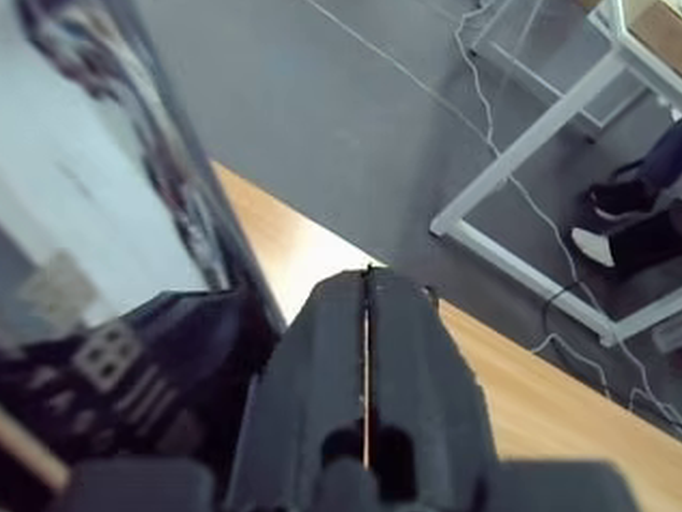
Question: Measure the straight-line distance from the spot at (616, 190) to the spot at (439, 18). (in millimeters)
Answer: About 1042 mm.

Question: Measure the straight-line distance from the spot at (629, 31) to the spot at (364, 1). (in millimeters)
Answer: About 1324 mm.

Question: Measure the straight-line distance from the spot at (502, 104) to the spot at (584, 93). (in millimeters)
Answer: About 1145 mm.

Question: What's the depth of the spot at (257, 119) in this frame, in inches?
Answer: Looks like 70.9 in.

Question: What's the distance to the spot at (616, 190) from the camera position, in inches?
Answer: It's 96.1 in away.

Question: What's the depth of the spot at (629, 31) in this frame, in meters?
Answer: Approximately 1.424 m.

